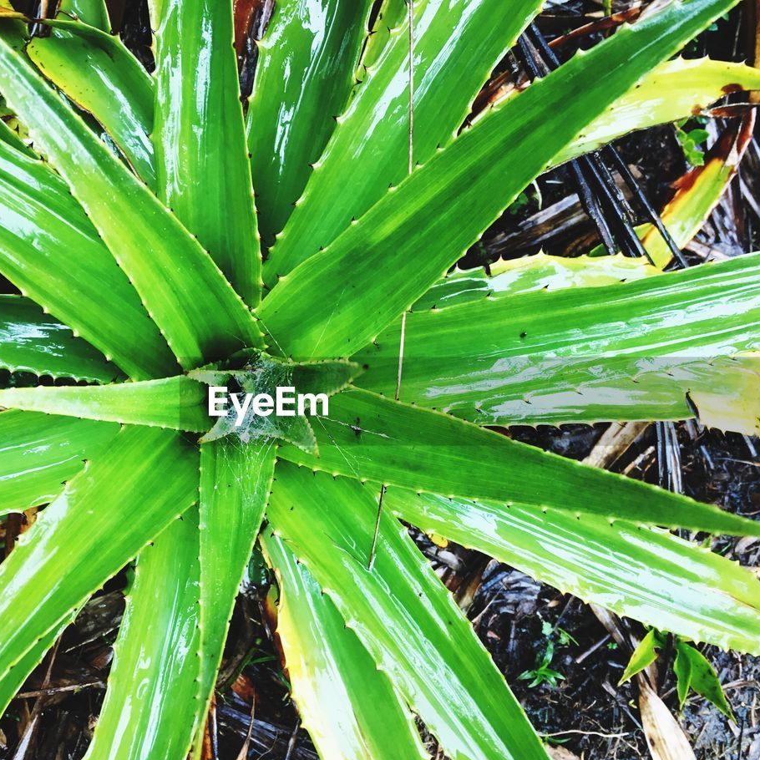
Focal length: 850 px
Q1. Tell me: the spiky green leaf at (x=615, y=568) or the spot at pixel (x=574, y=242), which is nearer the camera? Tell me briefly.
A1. The spiky green leaf at (x=615, y=568) is the nearer one.

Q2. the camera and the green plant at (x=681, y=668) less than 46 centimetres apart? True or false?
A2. False.

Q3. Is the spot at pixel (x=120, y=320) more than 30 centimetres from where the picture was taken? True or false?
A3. True.

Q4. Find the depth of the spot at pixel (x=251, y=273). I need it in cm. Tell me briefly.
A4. Around 59.9 centimetres.

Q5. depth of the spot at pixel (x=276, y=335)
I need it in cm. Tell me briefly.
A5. Roughly 59.1 centimetres from the viewpoint.

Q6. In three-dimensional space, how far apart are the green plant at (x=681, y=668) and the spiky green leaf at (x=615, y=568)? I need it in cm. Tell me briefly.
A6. Roughly 23.8 centimetres.

